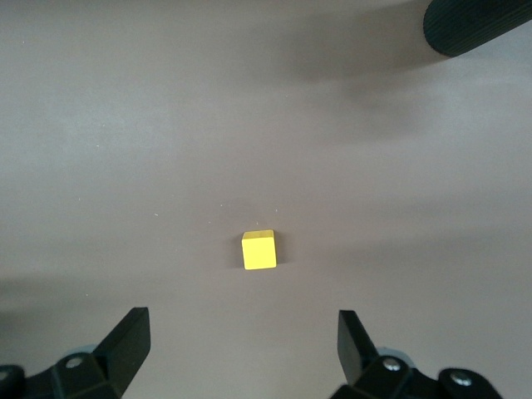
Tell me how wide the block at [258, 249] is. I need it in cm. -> 5.3 cm
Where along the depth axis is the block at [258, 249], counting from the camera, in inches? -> 19.4 in
